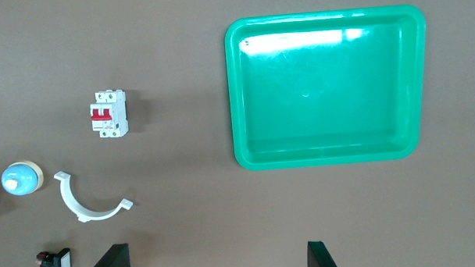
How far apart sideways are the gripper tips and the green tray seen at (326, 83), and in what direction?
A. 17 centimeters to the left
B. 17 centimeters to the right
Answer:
B. 17 centimeters to the right
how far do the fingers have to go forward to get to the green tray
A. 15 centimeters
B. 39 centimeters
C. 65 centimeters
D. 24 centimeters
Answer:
B. 39 centimeters
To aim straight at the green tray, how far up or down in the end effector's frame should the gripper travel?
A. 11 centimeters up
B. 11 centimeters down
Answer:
A. 11 centimeters up
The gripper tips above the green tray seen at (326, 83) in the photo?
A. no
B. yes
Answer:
A. no
